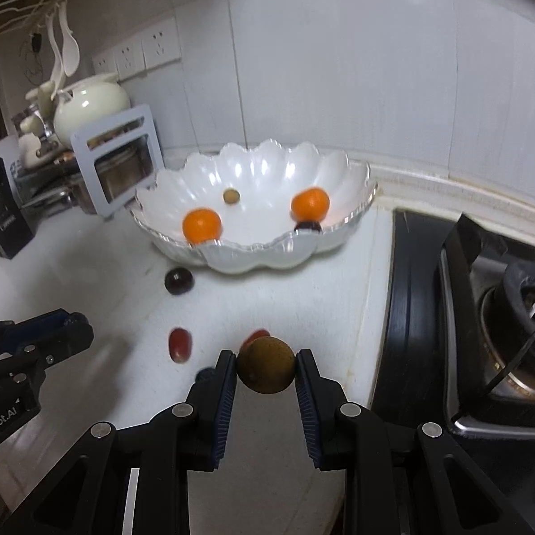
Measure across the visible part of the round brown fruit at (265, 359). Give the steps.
Actual span ≈ 2.5 cm
Opposite edges: (265, 336), (265, 393)
Span in the image = 393 - 336 = 57 px
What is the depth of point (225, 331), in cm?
23.1
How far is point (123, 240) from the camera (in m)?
0.363
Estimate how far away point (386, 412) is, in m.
0.160
